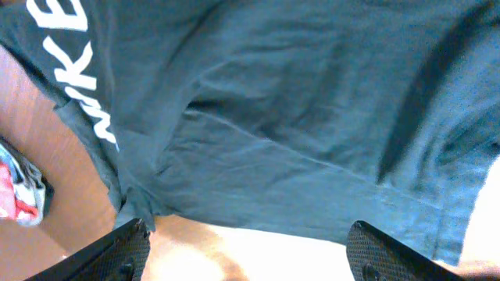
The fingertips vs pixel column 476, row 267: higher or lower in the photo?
higher
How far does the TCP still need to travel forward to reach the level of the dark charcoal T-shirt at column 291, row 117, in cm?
19.4 cm
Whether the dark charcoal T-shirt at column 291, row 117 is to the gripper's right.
yes
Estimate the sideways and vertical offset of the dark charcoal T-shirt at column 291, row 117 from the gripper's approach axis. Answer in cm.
right: 4.6 cm, down: 2.3 cm
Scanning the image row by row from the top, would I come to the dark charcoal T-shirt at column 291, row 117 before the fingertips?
yes
